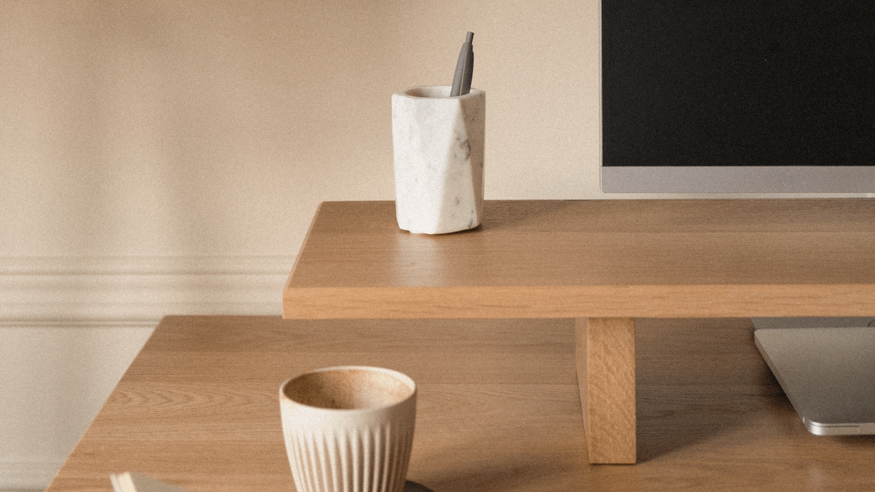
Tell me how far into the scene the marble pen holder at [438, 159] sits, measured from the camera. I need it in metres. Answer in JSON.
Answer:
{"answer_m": 1.21}
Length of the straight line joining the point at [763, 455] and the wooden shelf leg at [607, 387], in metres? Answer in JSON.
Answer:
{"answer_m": 0.11}
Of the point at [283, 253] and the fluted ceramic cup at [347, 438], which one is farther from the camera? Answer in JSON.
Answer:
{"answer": "point at [283, 253]"}
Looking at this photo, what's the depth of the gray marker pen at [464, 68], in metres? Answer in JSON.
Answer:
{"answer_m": 1.24}
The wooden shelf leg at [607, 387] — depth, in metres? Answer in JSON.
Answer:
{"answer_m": 1.16}
